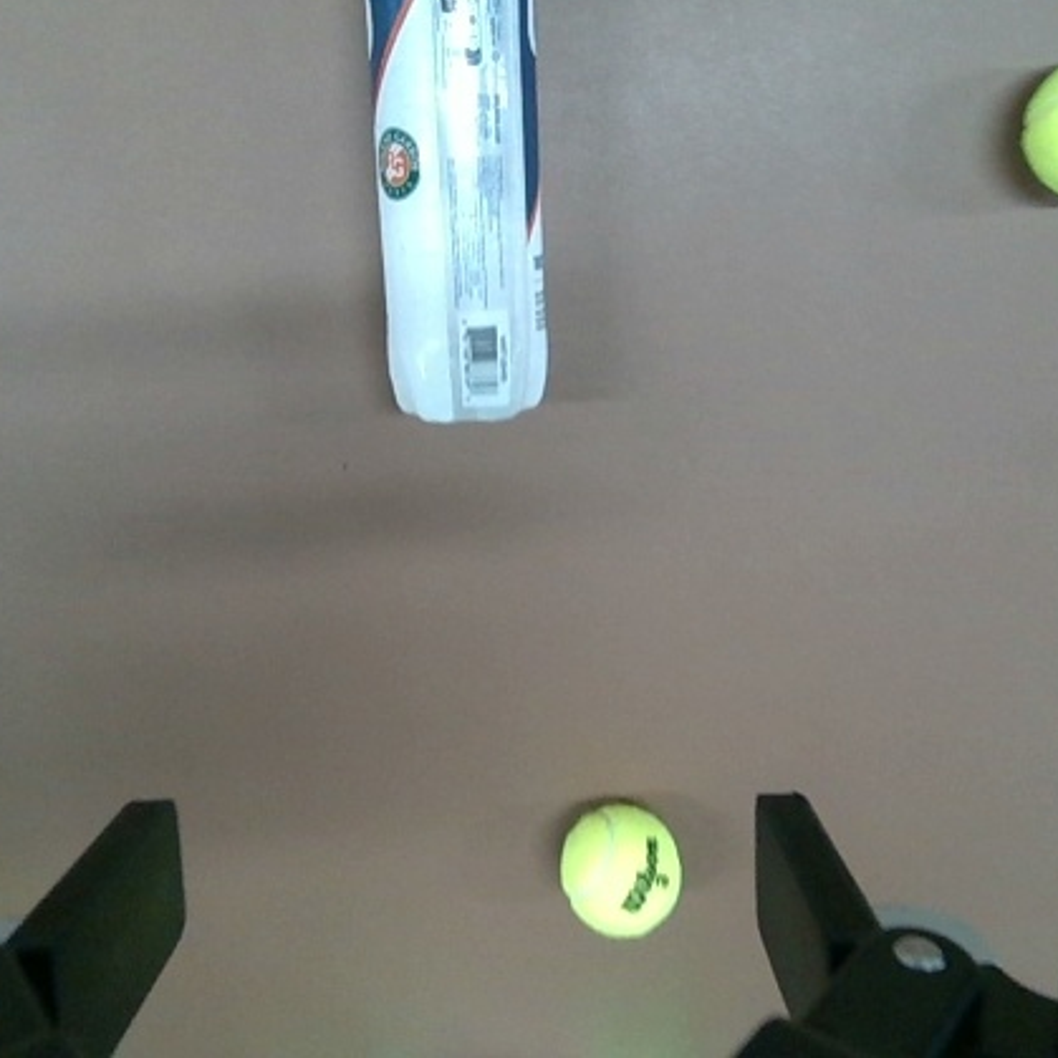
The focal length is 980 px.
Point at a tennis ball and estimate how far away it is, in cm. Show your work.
Position in the image: (622, 872)
Opposite edges: (559, 869), (683, 869)
Size in pixels = 683 - 559 = 124 px
Real size ≈ 6.9 cm
Depth = focal length * real size / size in pixels = 980 * 6.9 / 124 = 54.5 cm
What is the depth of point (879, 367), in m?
0.503
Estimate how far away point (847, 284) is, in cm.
49.1
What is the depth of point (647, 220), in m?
0.484
